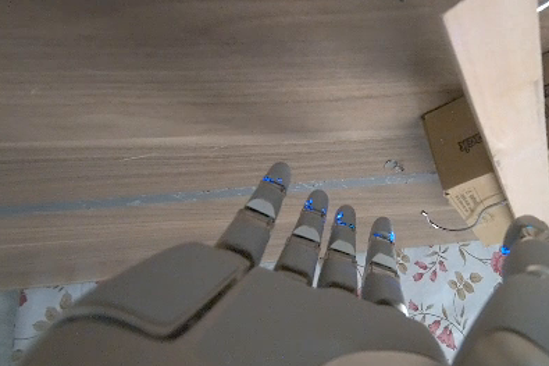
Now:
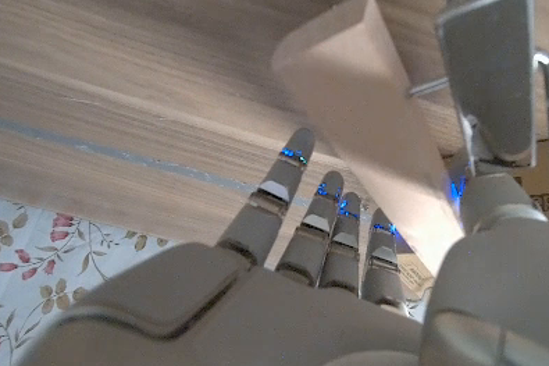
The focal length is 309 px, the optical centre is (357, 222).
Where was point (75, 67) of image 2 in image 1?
[138, 126]
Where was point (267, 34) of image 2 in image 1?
[319, 37]
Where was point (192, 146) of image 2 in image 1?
[241, 165]
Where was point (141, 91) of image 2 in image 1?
[198, 128]
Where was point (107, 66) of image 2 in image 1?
[169, 115]
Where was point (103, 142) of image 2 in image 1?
[155, 191]
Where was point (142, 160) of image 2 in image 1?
[191, 196]
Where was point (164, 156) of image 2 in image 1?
[213, 184]
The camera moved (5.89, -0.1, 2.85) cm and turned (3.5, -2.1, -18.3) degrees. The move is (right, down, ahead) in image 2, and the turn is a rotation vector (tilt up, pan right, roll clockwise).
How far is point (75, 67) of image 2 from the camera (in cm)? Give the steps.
In image 1: (138, 126)
Lens distortion: small, but non-square pixels can throw off triangulation
Estimated depth ≈ 19.5 cm
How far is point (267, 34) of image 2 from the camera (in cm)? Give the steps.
In image 1: (319, 37)
Lens distortion: small, but non-square pixels can throw off triangulation
Estimated depth ≈ 15.2 cm
